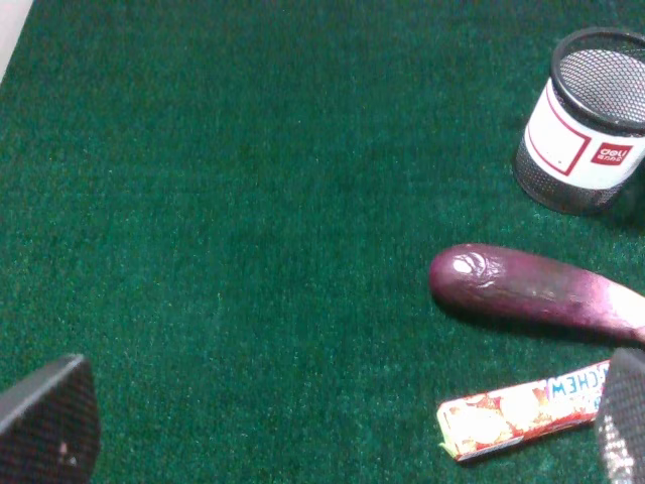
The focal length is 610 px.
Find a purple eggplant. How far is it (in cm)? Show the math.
Pixel: (480, 277)
Edge pixels: (534, 321), (545, 257)
Size in pixels = √((545 − 534)² + (321 − 257)²) = 65 px
True size ≈ 4.0 cm
Distance = focal length × true size / size in pixels = 610 × 4.0 / 65 = 37.5 cm
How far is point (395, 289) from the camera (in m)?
0.406
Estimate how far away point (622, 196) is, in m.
0.456
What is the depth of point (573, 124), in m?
0.392
